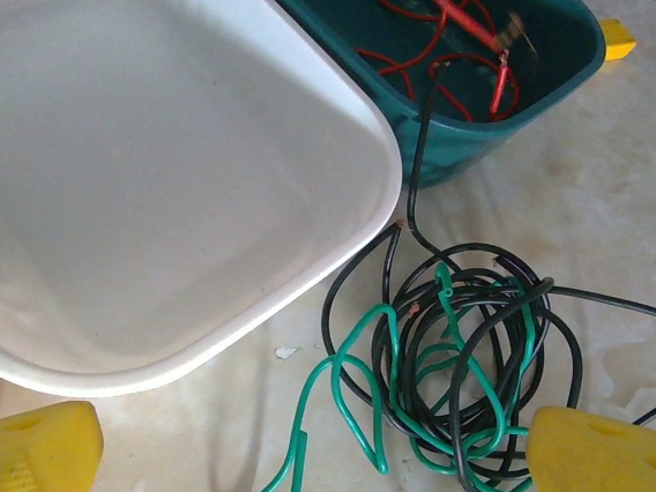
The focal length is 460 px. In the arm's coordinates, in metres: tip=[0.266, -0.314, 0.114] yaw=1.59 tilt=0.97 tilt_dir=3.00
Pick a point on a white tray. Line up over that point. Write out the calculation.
White tray: at (156, 155)
Spot straight below the gripper: (253, 465)
Gap right in the picture ≈ -0.058 m
Gap up in the picture ≈ 0.140 m
Picture right, in the arm's axes = (cos(yaw), sin(yaw)) = (cos(1.59), sin(1.59)) = (-0.019, 1.000)
Picture up, in the arm's axes = (-sin(yaw), cos(yaw)) = (-1.000, -0.019)
Move = gap right × picture right + gap up × picture up = -0.058 × (-0.019, 1.000) + 0.140 × (-1.000, -0.019) = (-0.139, -0.061) m
Target = tip + move = (0.266, -0.314) + (-0.139, -0.061) = (0.127, -0.375) m
Distance to move = √((-0.139)² + (-0.061)²) = 0.152 m
Lined up already (within 0.02 m)? 0.152 ≥ 0.02, so no
